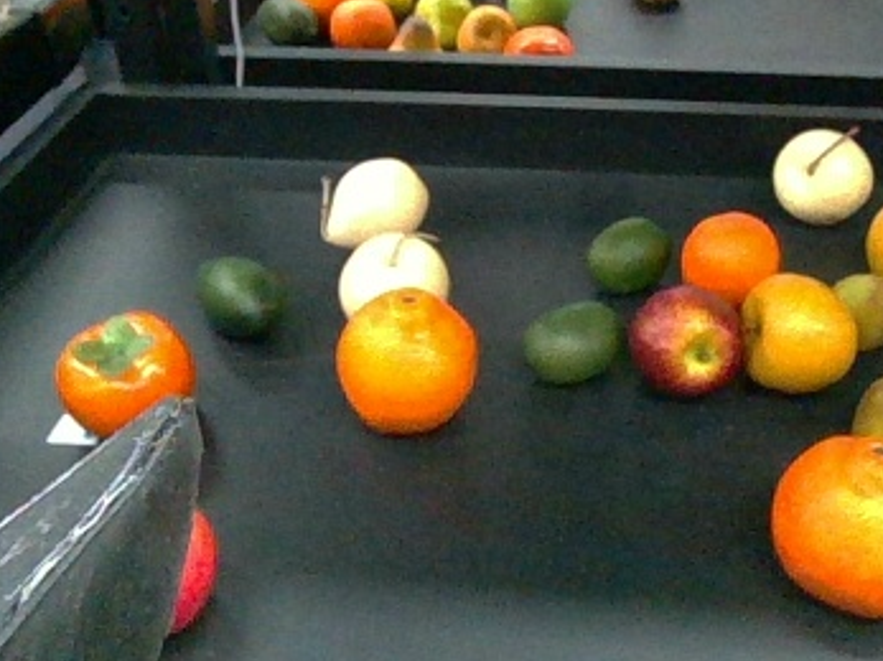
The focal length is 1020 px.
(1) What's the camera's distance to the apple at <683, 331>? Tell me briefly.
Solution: Roughly 71.3 cm.
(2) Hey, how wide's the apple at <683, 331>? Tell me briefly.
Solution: Somewhere near 7.9 cm.
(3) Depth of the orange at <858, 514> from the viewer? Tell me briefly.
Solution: About 55.2 cm from the camera.
